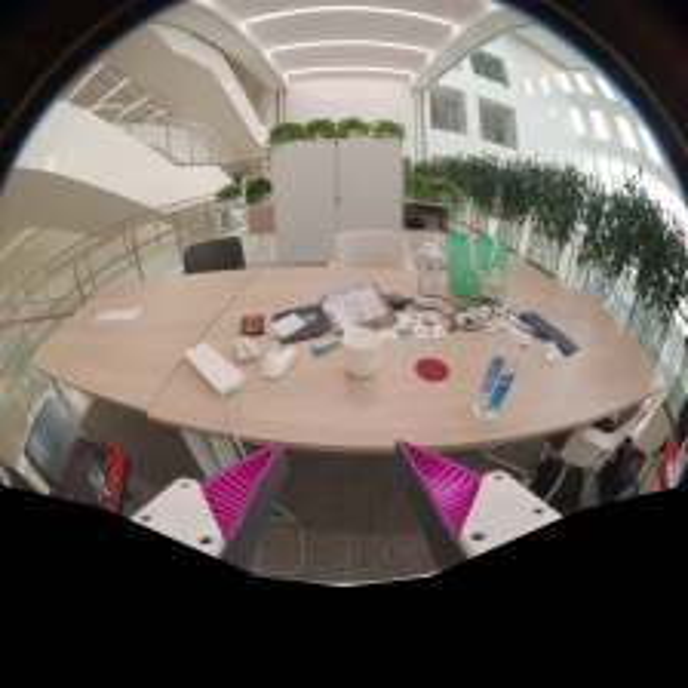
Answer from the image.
The white cup at (363,354) is how far from the camera (centimeters)?
61.0
need distance the white cup at (363,354) to the point at (456,311)
(Unit: centimeters)
49.5
Need the farther of the point at (403,284) and the point at (471,265) from the camera.
point at (403,284)
What's the 3D distance the point at (403,284) to the point at (324,320) (centimeters)?
47.7
whether the point at (456,311) is farther from the viewer than the point at (284,136)
No
The point at (351,164): how much farther than the point at (324,320) (centimeters)?
180.6
